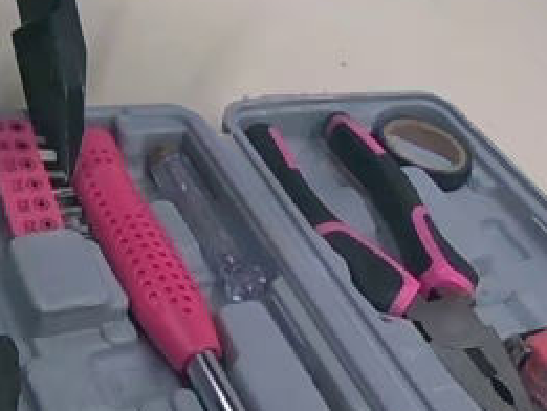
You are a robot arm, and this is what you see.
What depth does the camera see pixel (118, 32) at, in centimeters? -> 39.7 cm
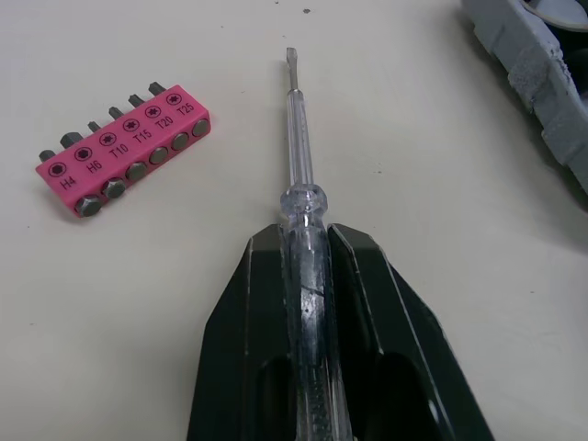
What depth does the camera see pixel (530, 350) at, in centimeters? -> 9.4 cm
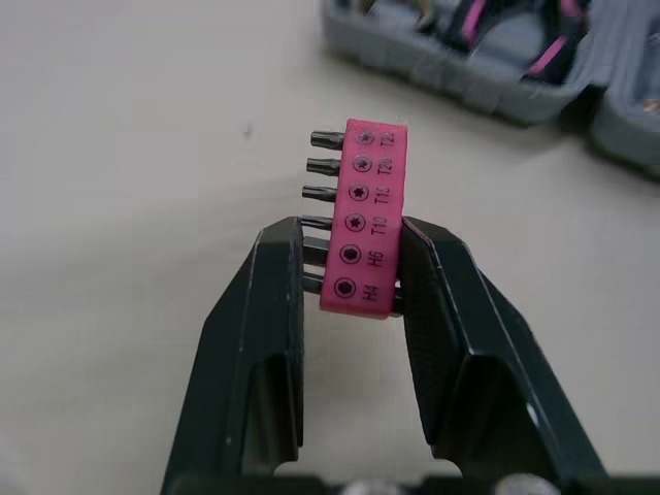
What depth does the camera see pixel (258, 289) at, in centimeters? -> 6.7 cm
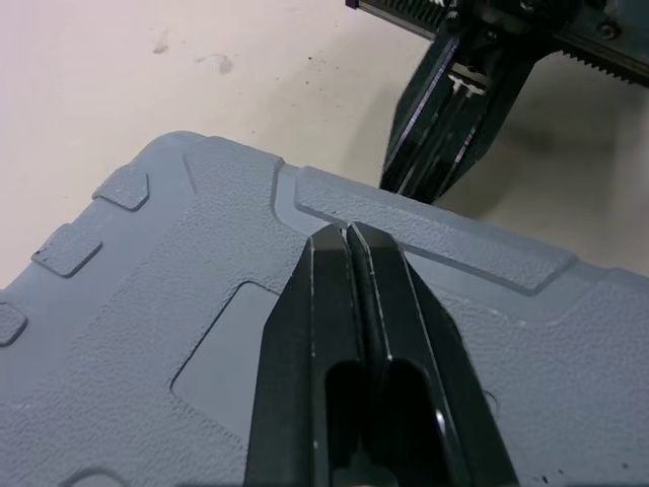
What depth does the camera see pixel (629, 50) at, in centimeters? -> 11.9 cm
